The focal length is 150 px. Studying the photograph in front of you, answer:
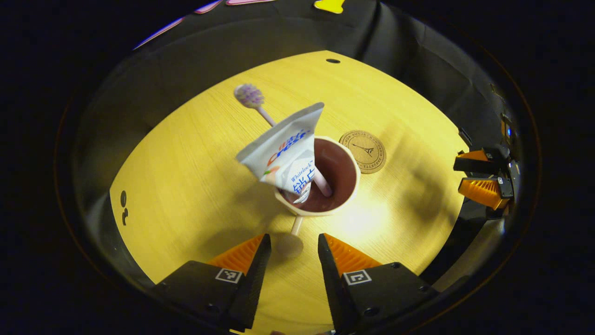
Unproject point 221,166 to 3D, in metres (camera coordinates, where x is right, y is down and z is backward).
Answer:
(-0.124, -0.008, -0.221)

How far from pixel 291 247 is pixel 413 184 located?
9.64 inches

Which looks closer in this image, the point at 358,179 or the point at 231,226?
the point at 358,179

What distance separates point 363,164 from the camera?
0.749ft

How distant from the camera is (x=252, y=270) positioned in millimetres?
76

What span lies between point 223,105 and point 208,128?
76mm

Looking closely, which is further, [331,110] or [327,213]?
[331,110]

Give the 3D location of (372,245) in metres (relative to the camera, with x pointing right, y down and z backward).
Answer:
(0.113, 0.127, -0.177)

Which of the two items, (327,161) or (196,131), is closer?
(327,161)

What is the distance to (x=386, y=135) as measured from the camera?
257 millimetres

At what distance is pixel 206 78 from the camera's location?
0.874 feet

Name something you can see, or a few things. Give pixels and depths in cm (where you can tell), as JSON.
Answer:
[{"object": "crinkled toothpaste", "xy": [286, 153]}, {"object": "cup handle", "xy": [295, 225], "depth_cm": 18.6}, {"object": "wood-grain desktop", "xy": [186, 177], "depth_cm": 21.1}]

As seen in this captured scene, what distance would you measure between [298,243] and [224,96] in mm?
385

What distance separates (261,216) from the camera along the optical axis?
19.4 cm

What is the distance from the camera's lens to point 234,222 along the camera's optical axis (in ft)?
0.618

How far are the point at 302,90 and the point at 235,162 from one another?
0.243m

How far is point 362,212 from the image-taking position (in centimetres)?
19.8

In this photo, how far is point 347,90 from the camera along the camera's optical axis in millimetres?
313
